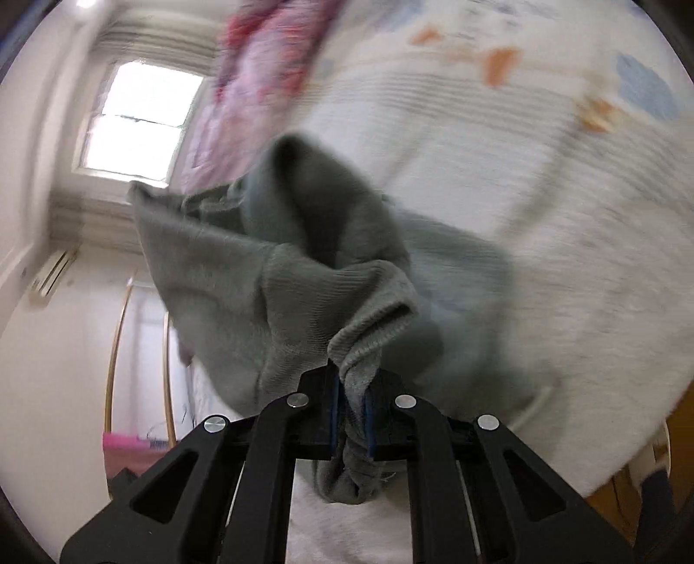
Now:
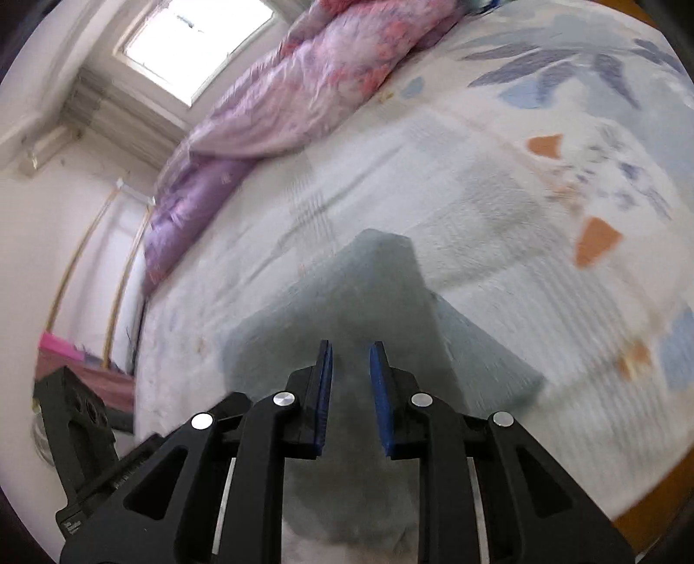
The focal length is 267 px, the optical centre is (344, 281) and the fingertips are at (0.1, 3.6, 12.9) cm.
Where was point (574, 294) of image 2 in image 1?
[502, 107]
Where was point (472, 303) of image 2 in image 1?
[421, 172]
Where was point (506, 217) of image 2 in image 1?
[418, 97]
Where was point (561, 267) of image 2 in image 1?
[479, 98]
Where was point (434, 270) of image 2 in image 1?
[382, 171]
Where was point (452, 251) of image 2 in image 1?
[389, 149]
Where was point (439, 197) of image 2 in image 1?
[365, 121]
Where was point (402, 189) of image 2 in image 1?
[340, 136]
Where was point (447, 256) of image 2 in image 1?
[387, 154]
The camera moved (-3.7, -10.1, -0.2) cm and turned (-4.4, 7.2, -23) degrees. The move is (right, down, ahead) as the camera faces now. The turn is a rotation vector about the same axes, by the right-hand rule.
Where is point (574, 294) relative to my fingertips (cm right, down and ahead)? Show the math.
In image 1: (502, 107)
Lens distortion: too large to triangulate
Estimated depth ≈ 15.6 cm
Right of the camera ≈ 18.6 cm
Down from the camera ≈ 1.1 cm
Offset = (right, down, depth) − fingertips = (18.6, 1.1, 15.6) − (0.1, 3.6, 12.9) = (18.5, -2.5, 2.7) cm
Between the fingers? no
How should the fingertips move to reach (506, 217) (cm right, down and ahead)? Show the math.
In image 1: (418, 97)
Lens distortion: too large to triangulate
Estimated depth ≈ 21.8 cm
Right of the camera ≈ 15.6 cm
Down from the camera ≈ -6.2 cm
Offset = (right, down, depth) − fingertips = (15.6, -6.2, 21.8) − (0.1, 3.6, 12.9) = (15.5, -9.8, 8.9) cm
Between the fingers? no
